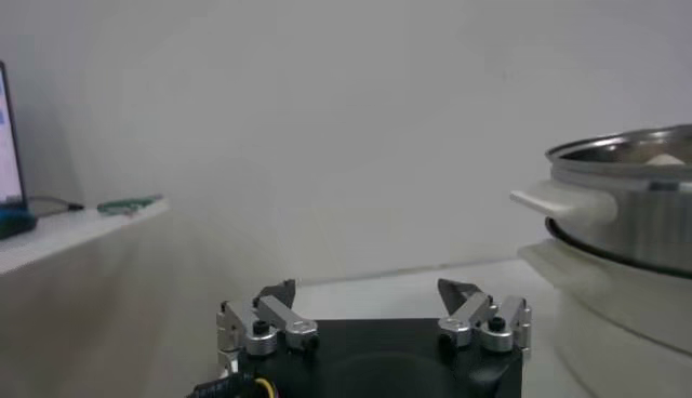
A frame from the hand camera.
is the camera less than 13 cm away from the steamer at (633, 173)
no
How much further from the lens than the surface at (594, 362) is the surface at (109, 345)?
41.5 cm farther.
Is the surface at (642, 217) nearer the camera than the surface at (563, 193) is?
yes
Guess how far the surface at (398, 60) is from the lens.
59.4 cm or so.
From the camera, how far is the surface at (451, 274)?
62.1 cm or so.
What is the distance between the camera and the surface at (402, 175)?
Somewhere near 63.1 cm.
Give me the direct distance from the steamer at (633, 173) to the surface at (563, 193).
roughly 5.1 cm
